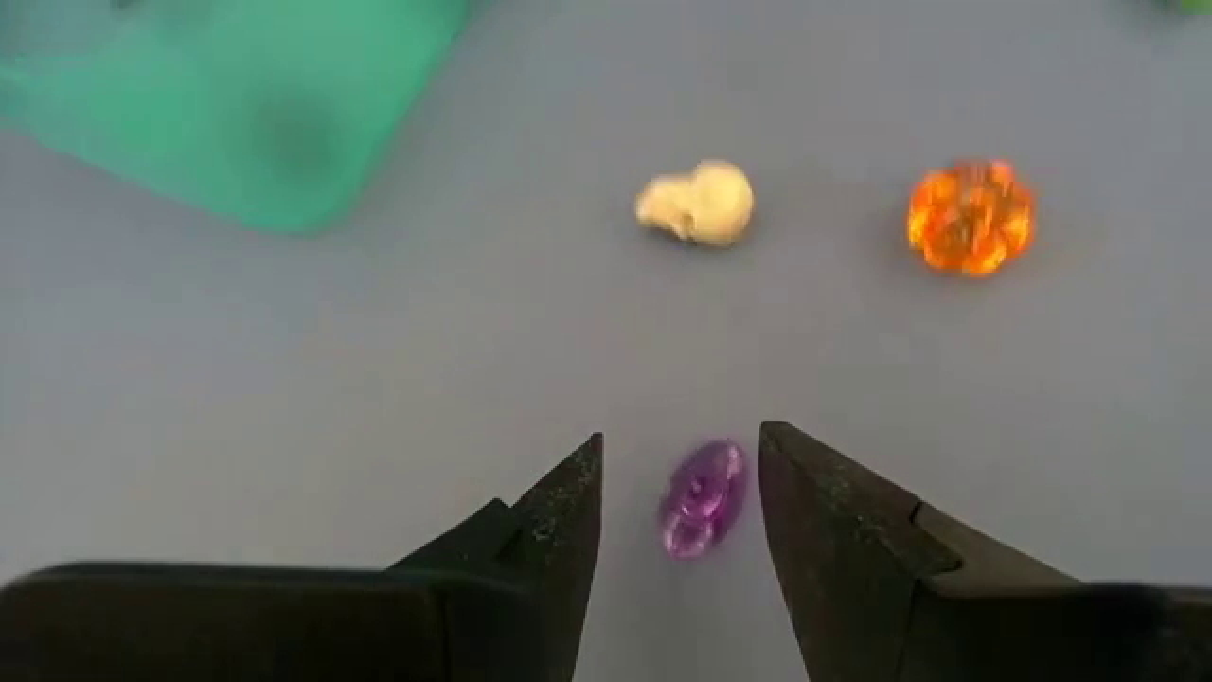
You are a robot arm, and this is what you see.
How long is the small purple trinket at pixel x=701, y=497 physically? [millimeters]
That's around 25 mm.
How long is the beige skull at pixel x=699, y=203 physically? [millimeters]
That's around 26 mm.
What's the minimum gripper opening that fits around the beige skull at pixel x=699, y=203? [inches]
Just about 0.6 in.
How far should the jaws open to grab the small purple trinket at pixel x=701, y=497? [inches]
Around 0.5 in across.
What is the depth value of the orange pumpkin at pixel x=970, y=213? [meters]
Somewhere near 0.122 m.
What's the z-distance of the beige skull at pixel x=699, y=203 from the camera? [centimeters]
Looks like 13.0 cm.
